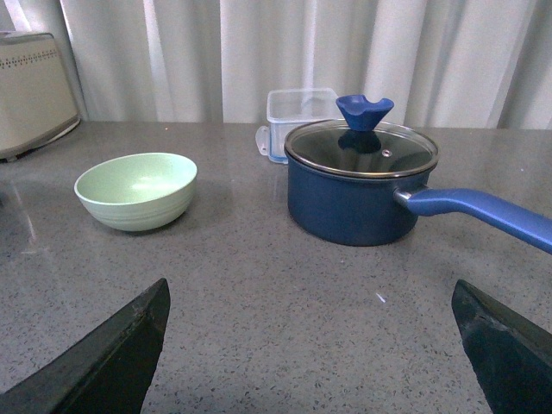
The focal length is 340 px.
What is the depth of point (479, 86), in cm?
69.0
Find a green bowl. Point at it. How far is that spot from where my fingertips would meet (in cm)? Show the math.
Where the fingertips would meet: pixel (303, 288), depth ≈ 10.0 cm
Green bowl: pixel (139, 191), depth ≈ 45.2 cm
Forward = object depth - fingertip depth = 45.2 - 10.0 = 35.2 cm
Right of the fingertips ≈ -18.9 cm
Down from the fingertips ≈ -4.8 cm
Straight-line distance = √(forward² + right² + down²) = √(35.2² + (-18.9)² + (-4.8)²) = 40.2 cm
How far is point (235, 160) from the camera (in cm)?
57.8
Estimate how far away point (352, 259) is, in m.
0.356
